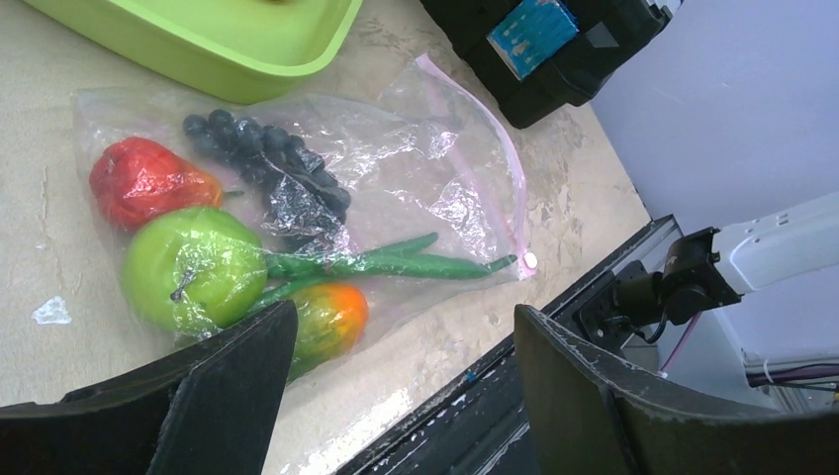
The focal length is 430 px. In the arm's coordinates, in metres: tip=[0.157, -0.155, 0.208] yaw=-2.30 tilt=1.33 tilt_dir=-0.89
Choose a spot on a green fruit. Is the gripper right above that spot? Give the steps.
Green fruit: pixel (193, 277)
Spot straight below the gripper: (257, 375)
Error right in the picture ≈ -0.059 m
Error up in the picture ≈ 0.040 m
Picture right, in the arm's axes = (cos(yaw), sin(yaw)) = (cos(-2.30), sin(-2.30)) = (-0.666, -0.746)
Picture up, in the arm's axes = (-sin(yaw), cos(yaw)) = (0.746, -0.666)
Move = error right · picture right + error up · picture up = -0.059 · (-0.666, -0.746) + 0.040 · (0.746, -0.666) = (0.069, 0.017) m
New position = tip + move = (0.157, -0.155) + (0.069, 0.017) = (0.226, -0.138) m
Length of the move = √(0.069² + 0.017²) = 0.071 m
Lined up (within 0.02 m)? 0.071 ≥ 0.02, so no
